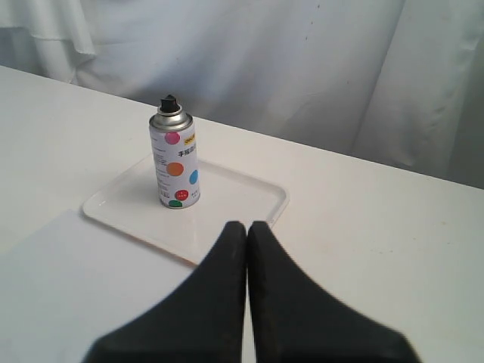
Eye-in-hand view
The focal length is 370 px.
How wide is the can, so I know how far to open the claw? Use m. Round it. 0.06
